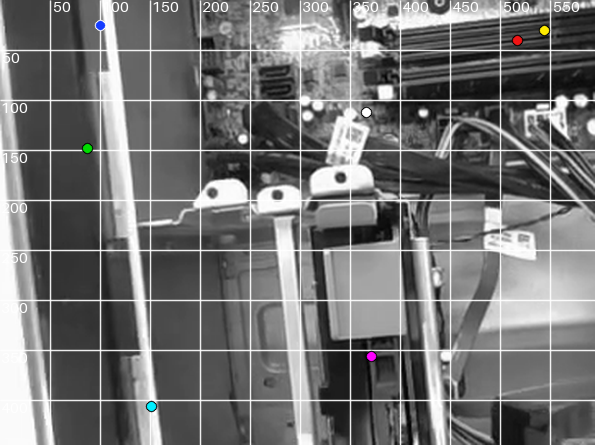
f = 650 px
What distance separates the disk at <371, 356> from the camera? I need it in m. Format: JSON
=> {"estimate_m": 0.184}
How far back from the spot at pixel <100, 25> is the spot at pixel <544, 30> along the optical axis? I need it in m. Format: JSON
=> {"estimate_m": 0.121}
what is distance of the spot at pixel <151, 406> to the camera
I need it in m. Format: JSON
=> {"estimate_m": 0.179}
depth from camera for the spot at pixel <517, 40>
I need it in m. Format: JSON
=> {"estimate_m": 0.306}
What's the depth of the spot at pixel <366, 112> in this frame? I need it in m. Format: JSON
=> {"estimate_m": 0.323}
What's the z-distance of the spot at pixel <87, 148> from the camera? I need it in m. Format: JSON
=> {"estimate_m": 0.178}
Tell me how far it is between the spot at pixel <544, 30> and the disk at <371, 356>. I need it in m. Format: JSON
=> {"estimate_m": 0.202}
